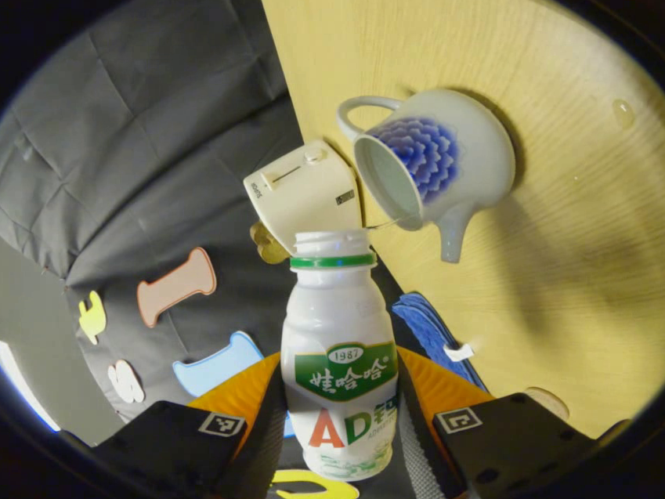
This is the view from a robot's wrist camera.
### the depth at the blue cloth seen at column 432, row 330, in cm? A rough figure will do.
43

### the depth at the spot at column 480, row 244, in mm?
188

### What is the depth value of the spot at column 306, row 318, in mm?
102

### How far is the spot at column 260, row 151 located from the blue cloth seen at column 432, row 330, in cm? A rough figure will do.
67

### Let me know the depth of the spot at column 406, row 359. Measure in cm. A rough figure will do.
12

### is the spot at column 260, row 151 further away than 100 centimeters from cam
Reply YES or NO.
NO

